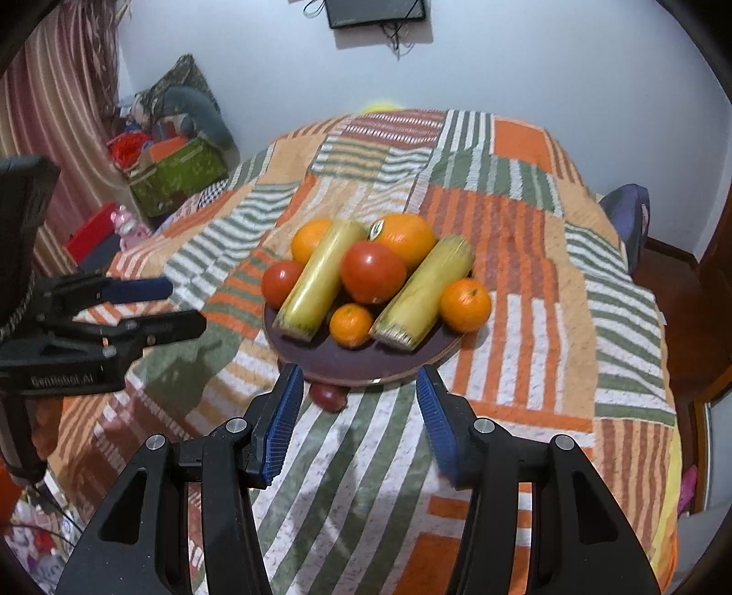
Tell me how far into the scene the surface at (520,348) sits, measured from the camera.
19.0 cm
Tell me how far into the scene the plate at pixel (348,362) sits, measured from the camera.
20.9 cm
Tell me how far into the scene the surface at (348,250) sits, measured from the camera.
21.2 cm
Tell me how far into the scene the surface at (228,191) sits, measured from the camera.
50.5 cm
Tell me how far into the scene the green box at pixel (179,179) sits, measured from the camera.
114.5 cm
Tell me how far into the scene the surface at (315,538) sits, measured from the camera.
12.4 cm
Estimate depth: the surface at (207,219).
42.5 cm
